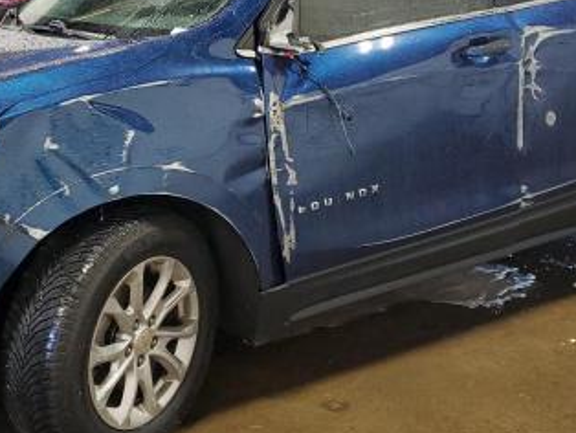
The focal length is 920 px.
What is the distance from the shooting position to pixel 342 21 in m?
2.88

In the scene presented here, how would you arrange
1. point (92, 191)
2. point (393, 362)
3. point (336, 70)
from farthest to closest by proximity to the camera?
point (393, 362) > point (336, 70) > point (92, 191)

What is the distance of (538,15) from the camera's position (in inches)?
131

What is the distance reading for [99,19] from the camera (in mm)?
2979

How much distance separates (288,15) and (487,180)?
39.3 inches

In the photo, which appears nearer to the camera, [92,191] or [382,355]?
[92,191]

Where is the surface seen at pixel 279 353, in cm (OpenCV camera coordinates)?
(-3, 51, 346)

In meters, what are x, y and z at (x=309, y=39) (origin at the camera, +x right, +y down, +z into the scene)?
(0.06, -0.53, 2.77)

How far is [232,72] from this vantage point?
2.63m

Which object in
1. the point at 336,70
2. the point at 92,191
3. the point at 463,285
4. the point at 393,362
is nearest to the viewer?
the point at 92,191

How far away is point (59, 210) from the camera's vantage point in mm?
2336

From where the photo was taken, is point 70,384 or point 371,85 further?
point 371,85

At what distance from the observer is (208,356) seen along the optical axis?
2839 millimetres

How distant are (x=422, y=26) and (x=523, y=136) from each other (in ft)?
2.02

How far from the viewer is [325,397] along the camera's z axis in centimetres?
314

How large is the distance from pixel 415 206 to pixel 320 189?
43 centimetres

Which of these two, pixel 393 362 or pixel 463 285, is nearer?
pixel 393 362

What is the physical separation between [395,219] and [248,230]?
582 millimetres

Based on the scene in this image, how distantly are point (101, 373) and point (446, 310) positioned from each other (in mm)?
1707

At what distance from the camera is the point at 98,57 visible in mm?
2498

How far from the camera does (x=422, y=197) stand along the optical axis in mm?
3112

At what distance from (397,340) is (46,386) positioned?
1.57m

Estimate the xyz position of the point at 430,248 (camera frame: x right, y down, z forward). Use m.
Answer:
(0.49, 0.11, 3.21)
